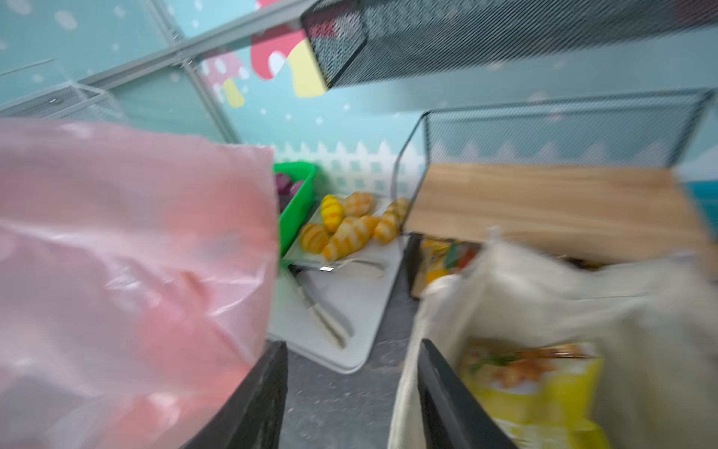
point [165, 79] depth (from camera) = 63.8 cm
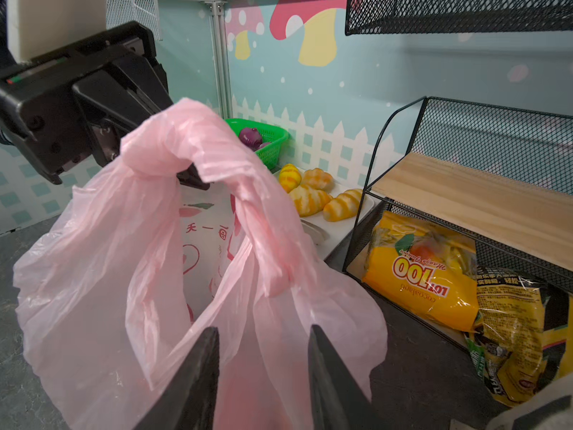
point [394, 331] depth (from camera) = 36.1 cm
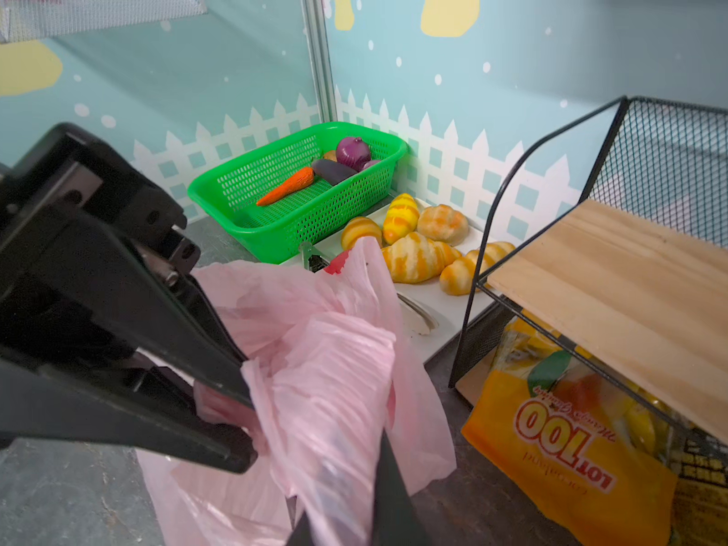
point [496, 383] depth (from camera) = 26.4 cm
